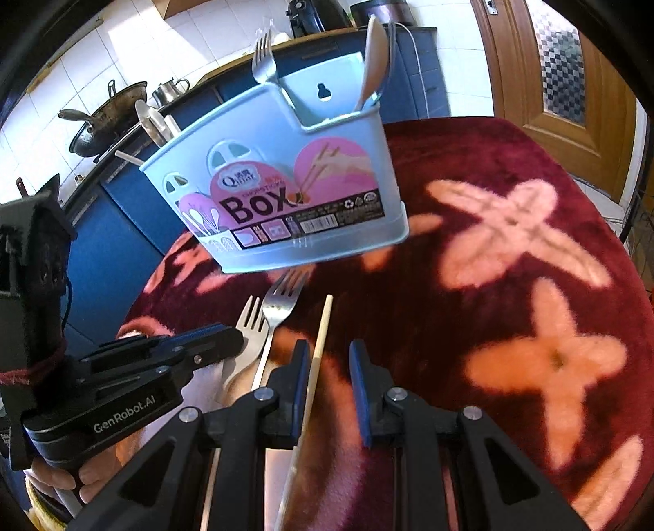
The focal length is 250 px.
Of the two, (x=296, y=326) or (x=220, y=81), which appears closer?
(x=296, y=326)

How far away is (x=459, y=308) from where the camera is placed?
0.425 ft

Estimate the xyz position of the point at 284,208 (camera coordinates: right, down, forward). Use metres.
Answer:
(-0.030, -0.053, 0.168)

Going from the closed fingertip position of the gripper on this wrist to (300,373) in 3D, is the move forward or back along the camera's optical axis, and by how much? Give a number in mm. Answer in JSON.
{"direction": "back", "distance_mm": 38}

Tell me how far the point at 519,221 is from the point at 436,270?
0.298 ft

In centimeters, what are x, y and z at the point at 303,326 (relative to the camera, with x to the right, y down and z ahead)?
(-1.5, 2.8, 16.1)

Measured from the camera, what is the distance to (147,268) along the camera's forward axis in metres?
0.566

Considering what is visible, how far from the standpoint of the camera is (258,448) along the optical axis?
5.5 cm

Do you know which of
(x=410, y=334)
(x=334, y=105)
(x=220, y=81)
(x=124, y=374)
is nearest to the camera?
(x=124, y=374)

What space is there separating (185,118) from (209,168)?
1.753 feet

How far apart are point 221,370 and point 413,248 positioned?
0.163 metres

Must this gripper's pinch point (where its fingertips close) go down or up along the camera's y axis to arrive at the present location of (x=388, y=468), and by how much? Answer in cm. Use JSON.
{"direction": "down", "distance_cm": 5.1}

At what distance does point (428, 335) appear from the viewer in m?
0.127

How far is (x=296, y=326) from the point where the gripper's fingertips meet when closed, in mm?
41

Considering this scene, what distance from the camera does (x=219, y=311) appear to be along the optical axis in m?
0.202

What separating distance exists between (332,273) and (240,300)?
8.1cm

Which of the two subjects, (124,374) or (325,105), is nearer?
(124,374)

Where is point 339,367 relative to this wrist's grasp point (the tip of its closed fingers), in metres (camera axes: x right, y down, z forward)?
(0.006, 0.011, 0.006)

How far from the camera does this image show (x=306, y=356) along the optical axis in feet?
0.345

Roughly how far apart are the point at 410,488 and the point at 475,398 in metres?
0.075

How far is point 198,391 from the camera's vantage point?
0.512 ft

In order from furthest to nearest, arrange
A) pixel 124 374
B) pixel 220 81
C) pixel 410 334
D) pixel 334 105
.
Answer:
pixel 220 81 > pixel 334 105 > pixel 410 334 > pixel 124 374

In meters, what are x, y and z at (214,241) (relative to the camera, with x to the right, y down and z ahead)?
(-0.101, -0.038, 0.207)

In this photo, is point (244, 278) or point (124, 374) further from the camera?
point (244, 278)

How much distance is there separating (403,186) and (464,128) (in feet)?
0.604

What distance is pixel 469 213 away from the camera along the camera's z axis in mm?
175

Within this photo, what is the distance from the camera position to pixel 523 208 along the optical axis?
0.158 metres
